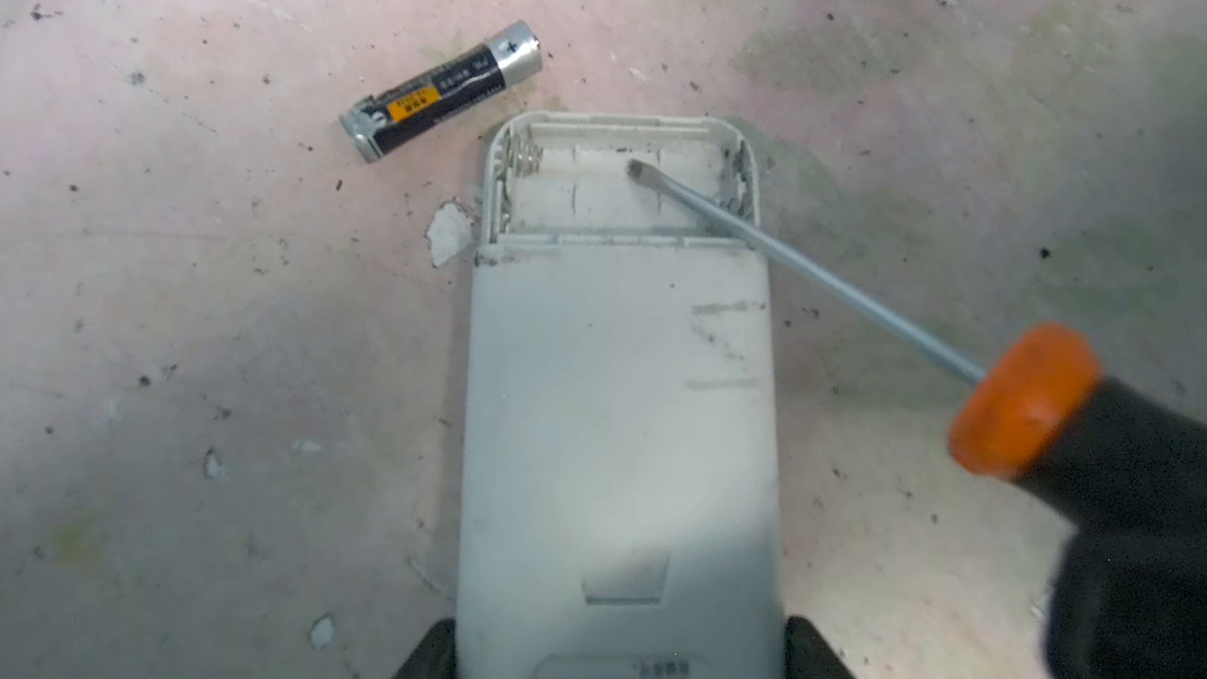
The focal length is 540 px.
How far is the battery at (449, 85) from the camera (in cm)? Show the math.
Physical span ≈ 4.1 cm
Opposite edges: (353, 138), (536, 38)
Span in pixels = √((536 - 353)² + (138 - 38)²) = 209 px
Depth = focal length · physical span / span in pixels = 540 · 4.1 / 209 = 10.6 cm
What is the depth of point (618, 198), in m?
0.101
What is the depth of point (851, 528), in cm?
10.2
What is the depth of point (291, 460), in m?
0.099
